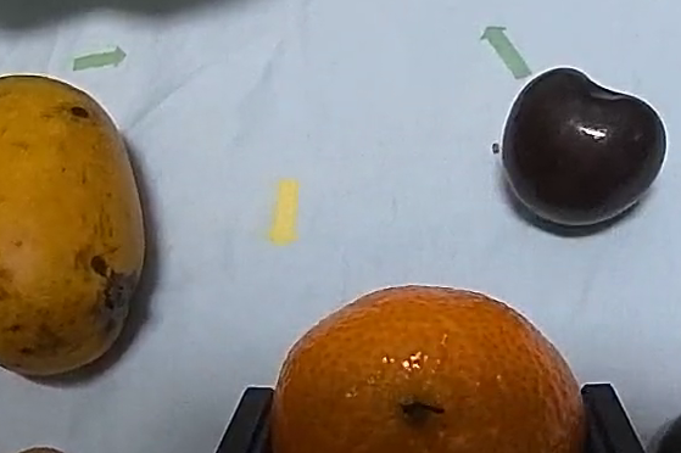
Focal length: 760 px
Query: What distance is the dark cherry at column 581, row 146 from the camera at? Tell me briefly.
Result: About 12.9 cm.
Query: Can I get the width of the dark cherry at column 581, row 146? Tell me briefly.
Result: roughly 2.8 cm
